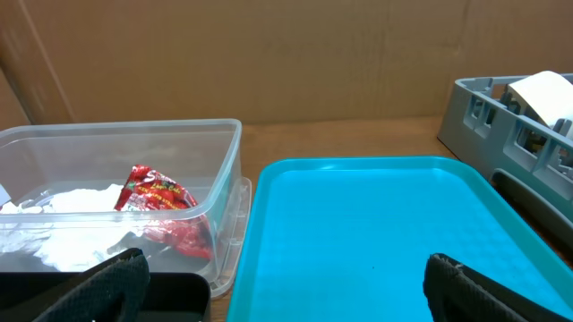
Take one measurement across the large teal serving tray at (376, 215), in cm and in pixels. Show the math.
Real size ≈ 29.8 cm
Opposite edges: (245, 239), (540, 239)
Size in the image = 540 - 245 = 295 px
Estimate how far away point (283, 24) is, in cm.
52.2
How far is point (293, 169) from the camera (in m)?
0.443
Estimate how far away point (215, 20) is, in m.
0.517
